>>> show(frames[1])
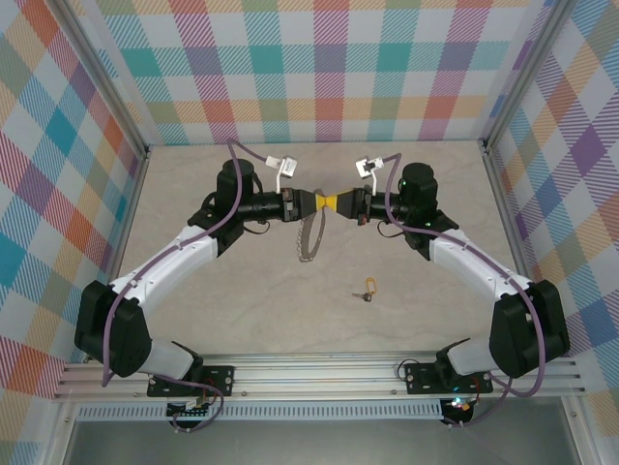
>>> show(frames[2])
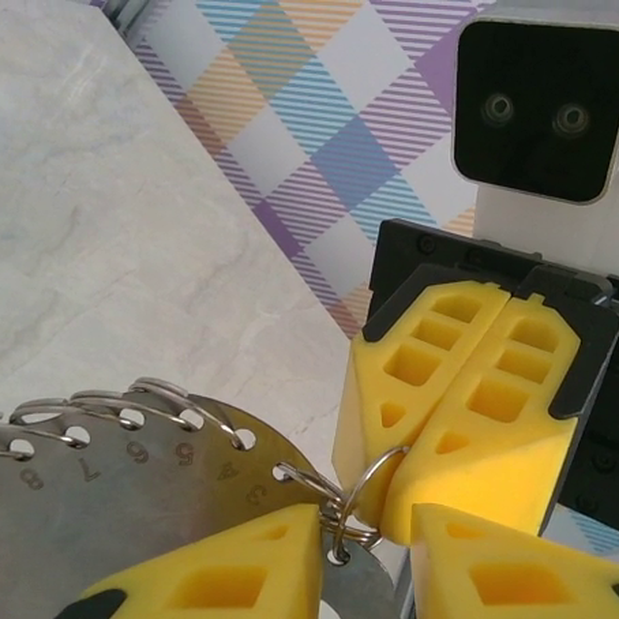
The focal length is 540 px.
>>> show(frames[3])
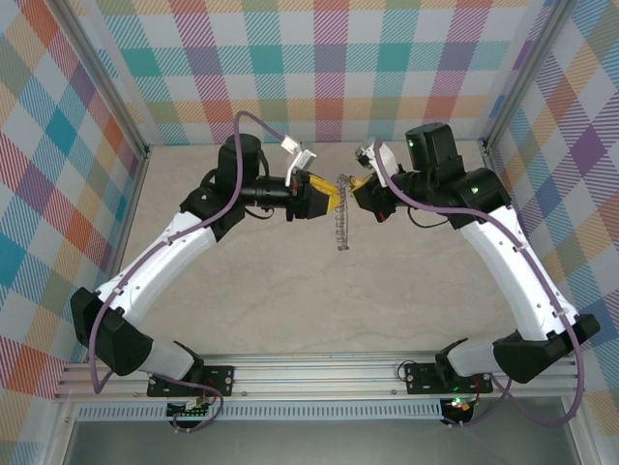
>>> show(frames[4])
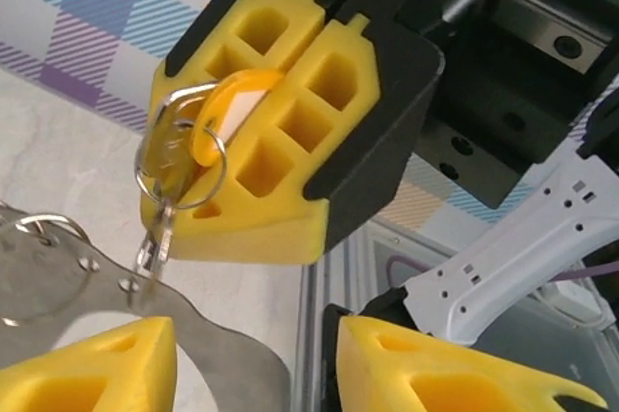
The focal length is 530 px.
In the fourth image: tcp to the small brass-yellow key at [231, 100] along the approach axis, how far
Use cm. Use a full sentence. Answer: For the fingertips to be even with the small brass-yellow key at [231, 100], the arm must advance 3.2 cm.
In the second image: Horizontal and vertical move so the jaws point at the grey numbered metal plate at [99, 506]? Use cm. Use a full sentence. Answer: To face the grey numbered metal plate at [99, 506] head-on, the hand should translate 4.6 cm to the left and 0.5 cm up.
